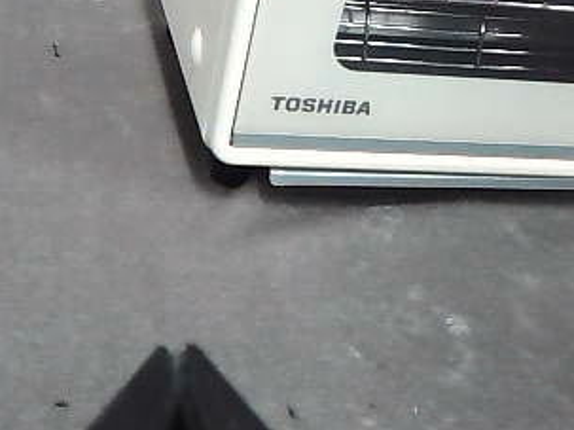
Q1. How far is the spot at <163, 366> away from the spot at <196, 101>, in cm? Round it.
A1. approximately 26 cm

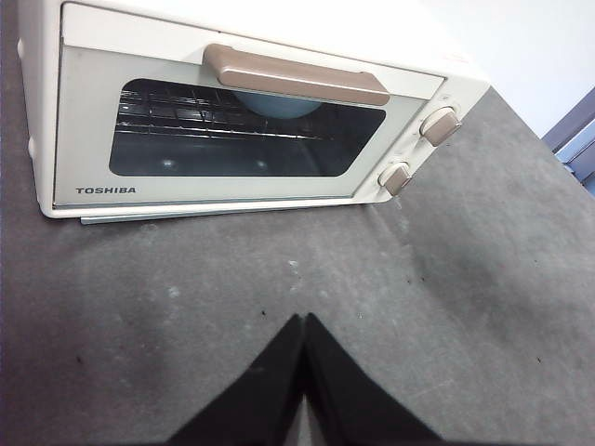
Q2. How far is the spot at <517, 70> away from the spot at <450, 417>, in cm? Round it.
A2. approximately 120 cm

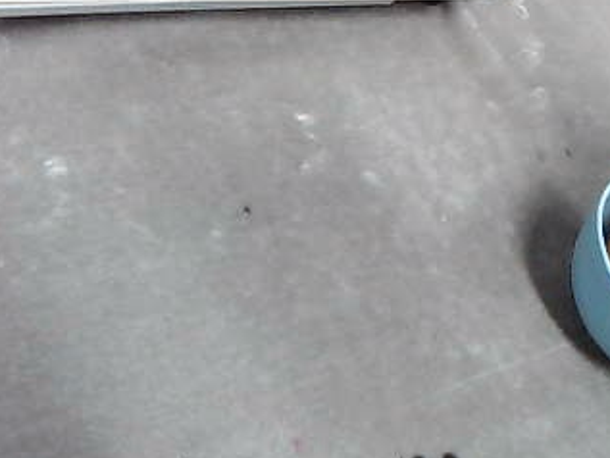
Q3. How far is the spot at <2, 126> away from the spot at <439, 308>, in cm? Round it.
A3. approximately 20 cm

